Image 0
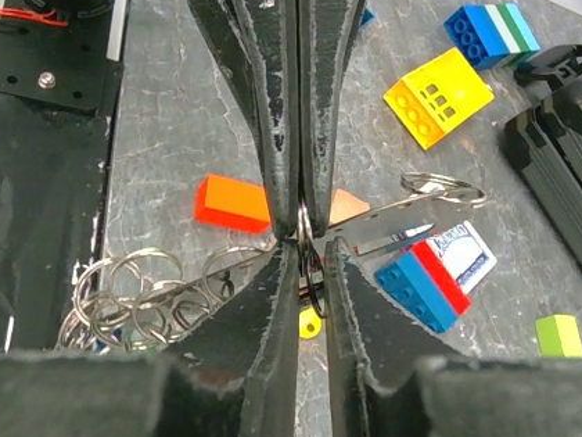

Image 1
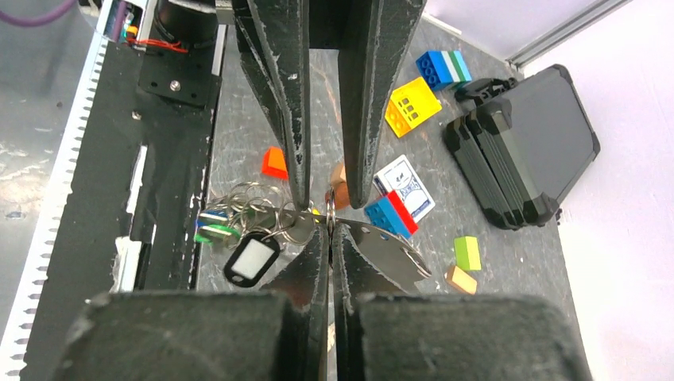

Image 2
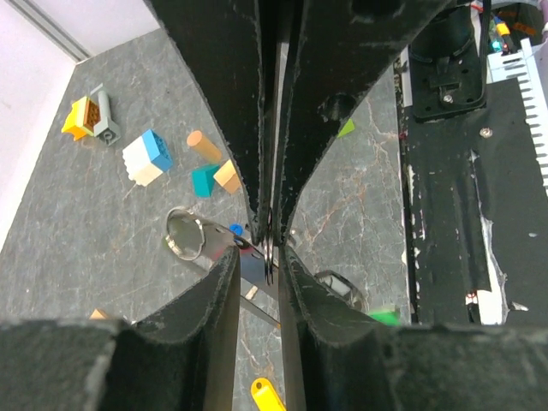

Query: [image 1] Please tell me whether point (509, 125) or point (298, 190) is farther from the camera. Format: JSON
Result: {"estimate": "point (509, 125)"}
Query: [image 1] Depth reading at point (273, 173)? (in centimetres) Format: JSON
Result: {"estimate_cm": 40.6}
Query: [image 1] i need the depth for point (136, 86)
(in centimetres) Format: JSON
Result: {"estimate_cm": 35.8}
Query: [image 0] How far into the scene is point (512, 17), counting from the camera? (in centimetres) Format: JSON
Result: {"estimate_cm": 64.8}
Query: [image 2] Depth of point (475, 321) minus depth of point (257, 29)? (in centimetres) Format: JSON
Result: {"estimate_cm": 24.1}
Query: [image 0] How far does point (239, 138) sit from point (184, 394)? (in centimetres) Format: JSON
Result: {"estimate_cm": 43.1}
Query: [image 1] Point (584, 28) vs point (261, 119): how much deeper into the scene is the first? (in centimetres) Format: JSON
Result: {"estimate_cm": 33.2}
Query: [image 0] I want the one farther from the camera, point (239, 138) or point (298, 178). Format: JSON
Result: {"estimate": "point (239, 138)"}
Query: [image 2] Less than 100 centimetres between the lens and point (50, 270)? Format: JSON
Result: {"estimate": true}
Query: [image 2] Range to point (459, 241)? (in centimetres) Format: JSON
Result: {"estimate_cm": 34.2}
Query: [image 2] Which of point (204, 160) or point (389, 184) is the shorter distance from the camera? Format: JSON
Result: {"estimate": "point (389, 184)"}
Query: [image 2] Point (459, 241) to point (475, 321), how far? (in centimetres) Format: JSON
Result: {"estimate_cm": 7.1}
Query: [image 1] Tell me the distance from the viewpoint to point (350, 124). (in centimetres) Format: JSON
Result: {"estimate_cm": 14.0}
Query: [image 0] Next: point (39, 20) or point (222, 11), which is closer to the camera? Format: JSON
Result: {"estimate": "point (222, 11)"}
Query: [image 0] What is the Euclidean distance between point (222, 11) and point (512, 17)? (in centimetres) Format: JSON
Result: {"estimate_cm": 58.6}
